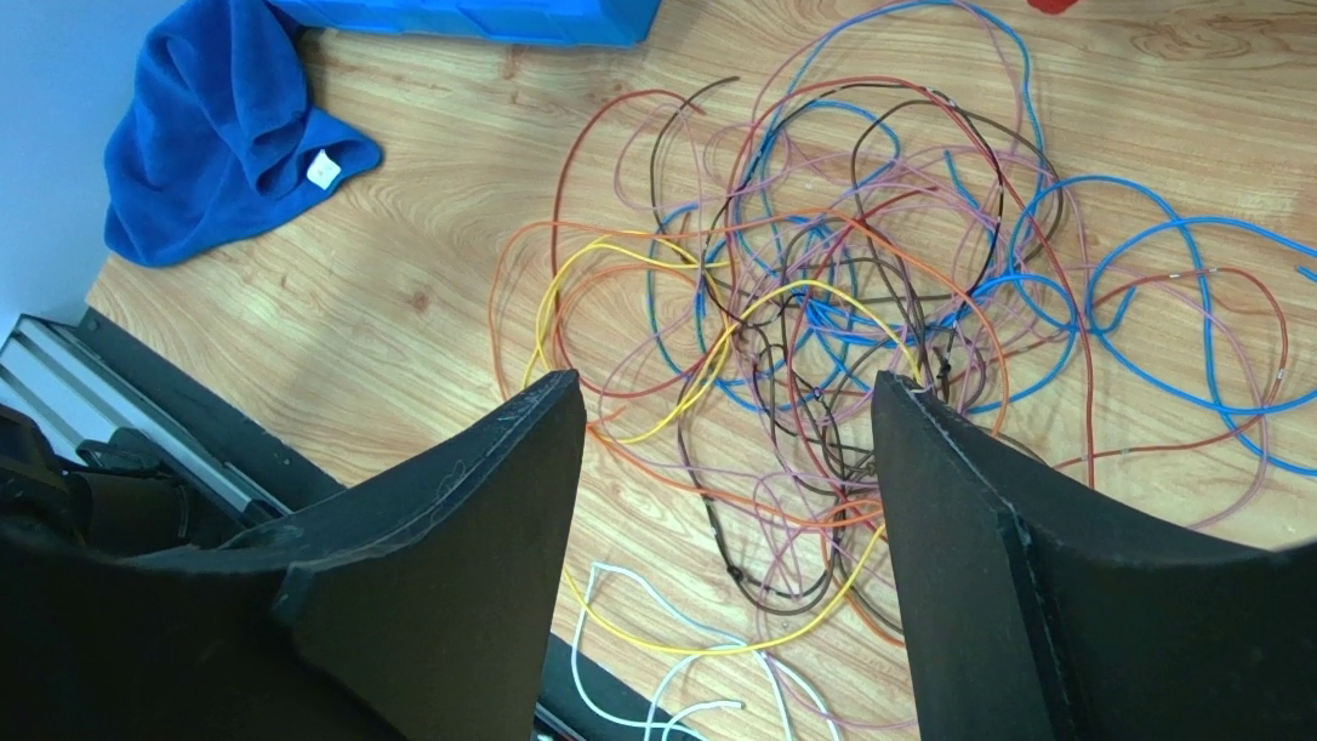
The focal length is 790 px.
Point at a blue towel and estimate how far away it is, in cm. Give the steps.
Pixel: (217, 124)
Edge pixels: (142, 47), (267, 231)
Size in the image = sqrt((267 - 142)**2 + (231 - 47)**2) = 222 px
Real size ~ 16.5 cm
Depth = focal length * real size / size in the image = 790 * 16.5 / 222 = 58.7 cm
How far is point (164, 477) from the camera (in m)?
0.49
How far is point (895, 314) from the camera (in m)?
0.36
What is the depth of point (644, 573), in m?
0.37
